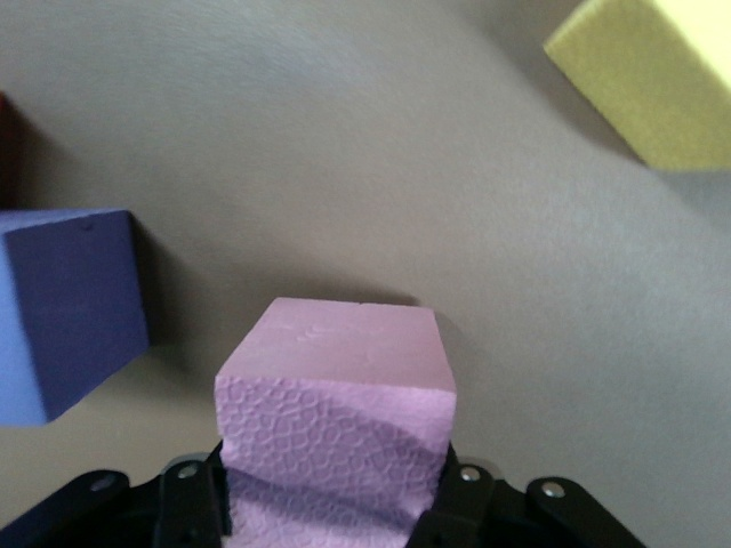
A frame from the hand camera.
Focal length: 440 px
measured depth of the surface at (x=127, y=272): 0.173 metres
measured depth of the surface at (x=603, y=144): 0.157 metres
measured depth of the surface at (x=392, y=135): 0.161 metres
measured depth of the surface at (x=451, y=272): 0.172 metres
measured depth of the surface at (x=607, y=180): 0.160 metres
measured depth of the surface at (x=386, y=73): 0.156 metres
